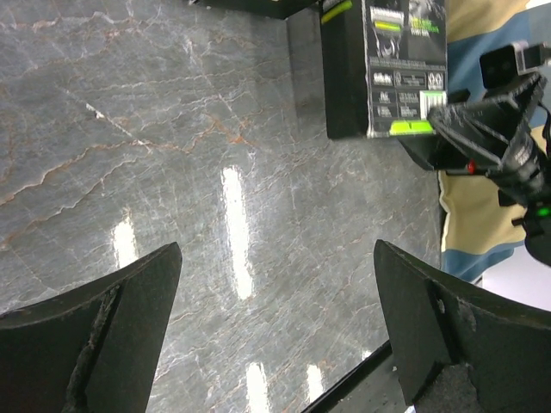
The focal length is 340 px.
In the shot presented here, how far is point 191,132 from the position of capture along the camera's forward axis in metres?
0.26

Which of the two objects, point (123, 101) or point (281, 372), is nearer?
point (123, 101)

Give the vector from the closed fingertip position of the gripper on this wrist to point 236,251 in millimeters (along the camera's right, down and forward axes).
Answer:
(-37, 20, 150)

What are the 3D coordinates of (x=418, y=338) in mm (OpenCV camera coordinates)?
(42, 39, 101)

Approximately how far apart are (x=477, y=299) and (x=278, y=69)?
0.29 m

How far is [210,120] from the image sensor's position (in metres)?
0.28

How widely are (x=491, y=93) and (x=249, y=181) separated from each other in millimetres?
274

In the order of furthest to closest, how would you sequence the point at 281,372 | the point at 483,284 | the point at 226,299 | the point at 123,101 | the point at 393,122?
the point at 483,284 → the point at 281,372 → the point at 226,299 → the point at 393,122 → the point at 123,101

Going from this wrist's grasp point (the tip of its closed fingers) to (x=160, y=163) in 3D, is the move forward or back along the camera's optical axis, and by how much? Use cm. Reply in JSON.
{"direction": "forward", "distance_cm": 9.9}

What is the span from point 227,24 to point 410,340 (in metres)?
0.28

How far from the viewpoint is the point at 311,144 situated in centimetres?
36.1

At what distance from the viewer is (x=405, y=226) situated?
518 millimetres

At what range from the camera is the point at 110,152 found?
0.736 ft

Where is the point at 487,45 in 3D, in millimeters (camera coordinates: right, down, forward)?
(294, -231, 473)

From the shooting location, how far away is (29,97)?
193 millimetres

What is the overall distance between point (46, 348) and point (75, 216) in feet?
0.56

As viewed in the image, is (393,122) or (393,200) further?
(393,200)

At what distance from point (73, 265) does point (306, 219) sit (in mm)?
218

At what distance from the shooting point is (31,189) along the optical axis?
19.5 centimetres

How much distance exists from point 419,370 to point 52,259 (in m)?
0.21

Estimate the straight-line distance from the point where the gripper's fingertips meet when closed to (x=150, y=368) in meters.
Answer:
0.07

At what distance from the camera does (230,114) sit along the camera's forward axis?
28.8 cm

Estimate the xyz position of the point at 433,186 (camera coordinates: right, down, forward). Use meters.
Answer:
(0.264, -0.037, 0.580)

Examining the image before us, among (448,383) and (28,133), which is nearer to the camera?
(448,383)

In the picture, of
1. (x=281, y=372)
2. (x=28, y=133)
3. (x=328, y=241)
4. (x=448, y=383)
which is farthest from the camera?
(x=328, y=241)

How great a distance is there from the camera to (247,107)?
0.986 feet

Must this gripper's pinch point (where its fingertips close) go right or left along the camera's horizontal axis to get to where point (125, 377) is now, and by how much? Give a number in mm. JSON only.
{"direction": "left", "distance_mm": 43}
